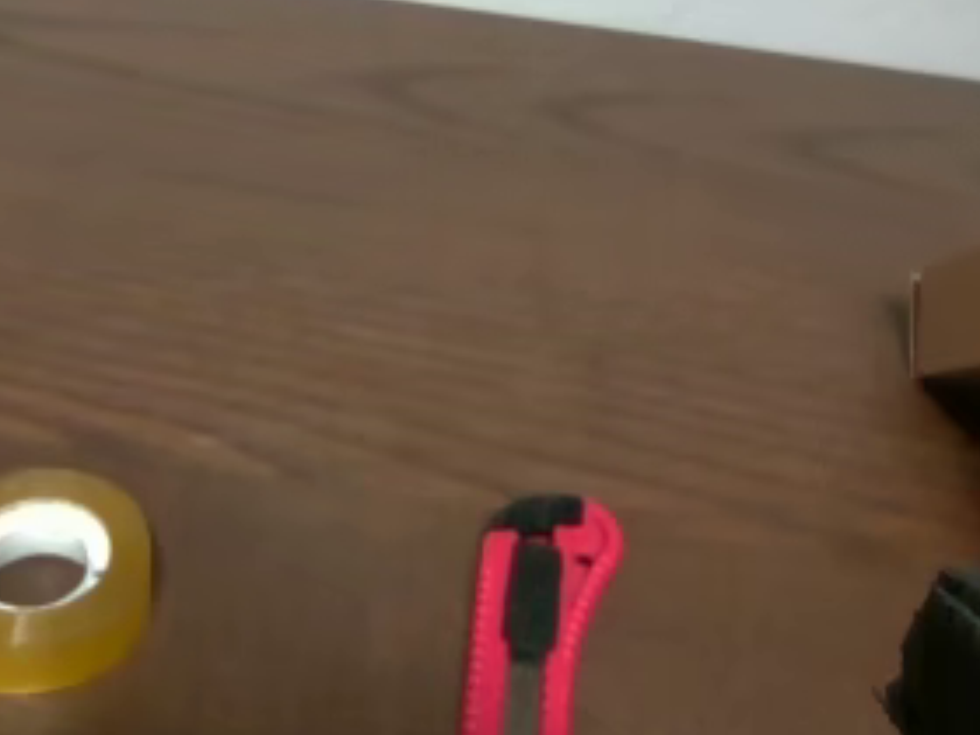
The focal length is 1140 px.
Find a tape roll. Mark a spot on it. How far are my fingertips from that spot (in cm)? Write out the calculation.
Where the fingertips would meet: at (361, 628), depth ≈ 9.5 cm
Tape roll: at (40, 509), depth ≈ 28.9 cm
Ahead = object depth - fingertip depth = 28.9 - 9.5 = 19.4 cm
Right of the fingertips ≈ -8.4 cm
Down from the fingertips ≈ 3.8 cm
Total distance = √(ahead² + right² + down²) = √(19.4² + (-8.4)² + 3.8²) = 21.5 cm
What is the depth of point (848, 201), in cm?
48.8
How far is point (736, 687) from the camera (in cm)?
28.4
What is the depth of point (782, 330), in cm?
40.8
